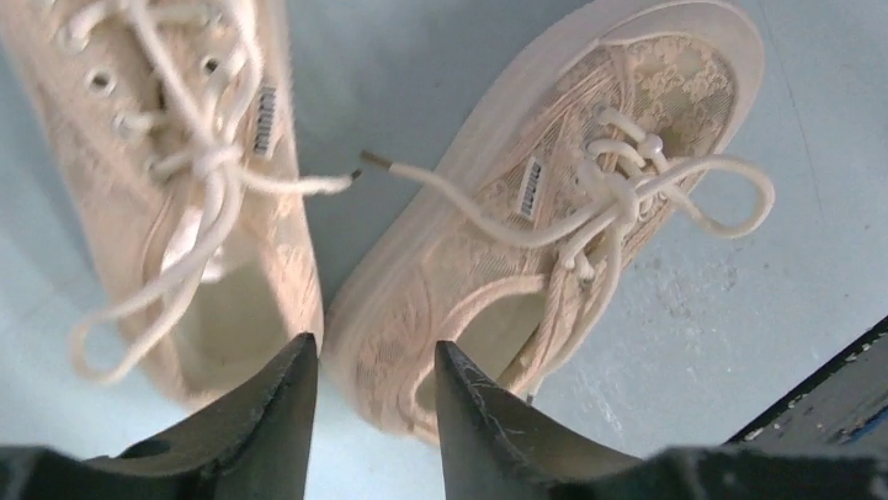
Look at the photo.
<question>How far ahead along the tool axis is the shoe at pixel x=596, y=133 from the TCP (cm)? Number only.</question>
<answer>9.7</answer>
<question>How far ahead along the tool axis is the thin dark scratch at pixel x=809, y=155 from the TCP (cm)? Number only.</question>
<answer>17.6</answer>
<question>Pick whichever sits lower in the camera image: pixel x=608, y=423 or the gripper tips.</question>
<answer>pixel x=608, y=423</answer>
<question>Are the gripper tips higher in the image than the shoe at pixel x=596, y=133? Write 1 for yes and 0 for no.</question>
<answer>0</answer>
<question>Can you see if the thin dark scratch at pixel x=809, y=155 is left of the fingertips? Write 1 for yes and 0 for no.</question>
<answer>0</answer>
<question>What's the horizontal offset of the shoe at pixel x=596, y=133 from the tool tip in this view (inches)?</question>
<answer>right 3.5</answer>
